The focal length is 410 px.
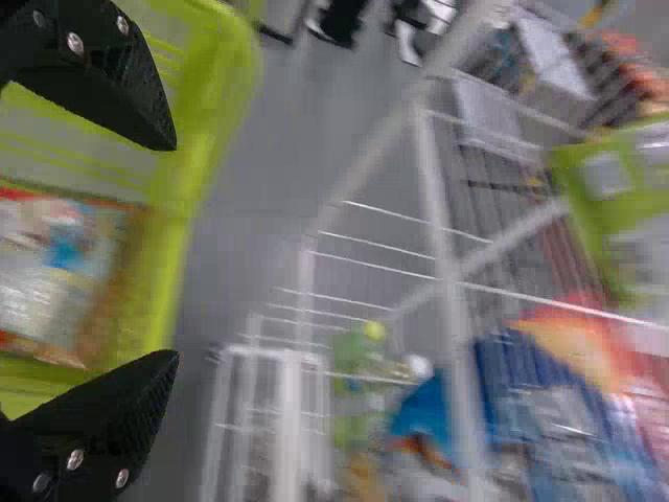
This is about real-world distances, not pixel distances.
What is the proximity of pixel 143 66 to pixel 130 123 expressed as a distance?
0.02 metres

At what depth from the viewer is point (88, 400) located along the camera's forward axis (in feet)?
0.36

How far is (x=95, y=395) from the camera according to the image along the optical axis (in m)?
0.11

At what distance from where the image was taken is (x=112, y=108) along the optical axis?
5.14 inches

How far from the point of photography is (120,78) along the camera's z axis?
12.2 cm

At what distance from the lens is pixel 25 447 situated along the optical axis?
8.1cm

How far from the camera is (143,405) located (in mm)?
120

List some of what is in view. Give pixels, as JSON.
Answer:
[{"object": "snack bag", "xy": [58, 278]}, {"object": "green basket", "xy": [221, 115]}]

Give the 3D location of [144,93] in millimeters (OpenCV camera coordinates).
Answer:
(-64, -51, 135)

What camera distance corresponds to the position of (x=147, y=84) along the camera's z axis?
137 millimetres

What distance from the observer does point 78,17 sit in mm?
104

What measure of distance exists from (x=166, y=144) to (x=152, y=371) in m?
0.08

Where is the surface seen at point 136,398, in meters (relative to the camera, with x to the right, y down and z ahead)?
(-0.058, 0.043, 0.116)
